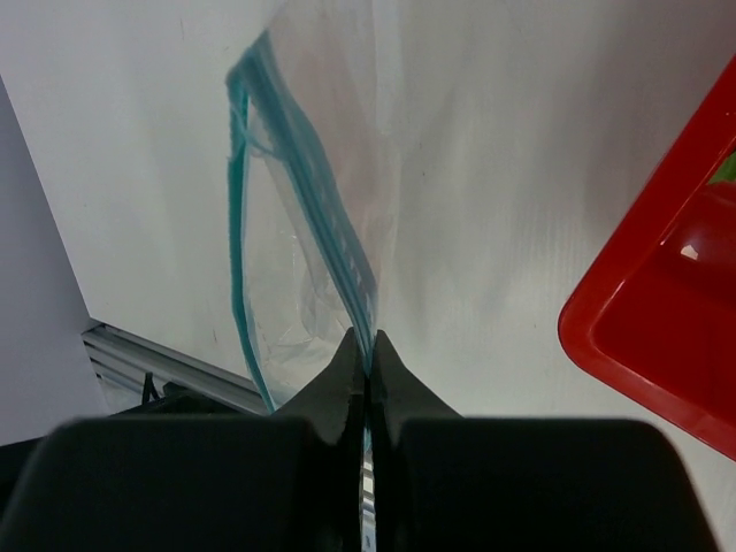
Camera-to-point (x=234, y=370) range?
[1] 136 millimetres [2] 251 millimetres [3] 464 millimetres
3
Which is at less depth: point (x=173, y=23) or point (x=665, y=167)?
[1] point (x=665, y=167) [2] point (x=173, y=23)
1
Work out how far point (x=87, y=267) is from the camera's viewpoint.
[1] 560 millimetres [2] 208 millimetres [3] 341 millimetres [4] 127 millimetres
1
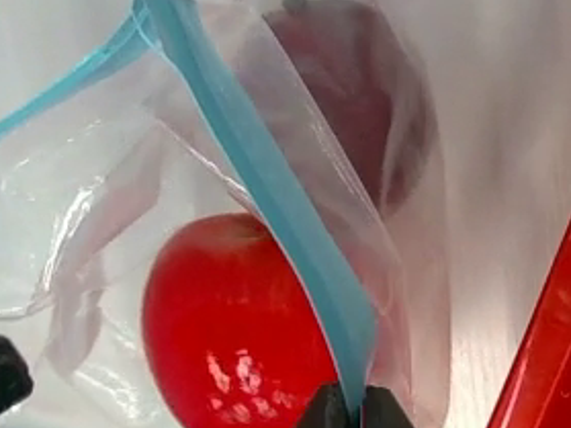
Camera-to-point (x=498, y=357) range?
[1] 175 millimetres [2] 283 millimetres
2
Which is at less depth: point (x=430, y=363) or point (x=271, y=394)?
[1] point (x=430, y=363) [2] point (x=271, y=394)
2
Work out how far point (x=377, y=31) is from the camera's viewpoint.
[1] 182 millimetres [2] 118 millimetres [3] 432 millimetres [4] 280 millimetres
4
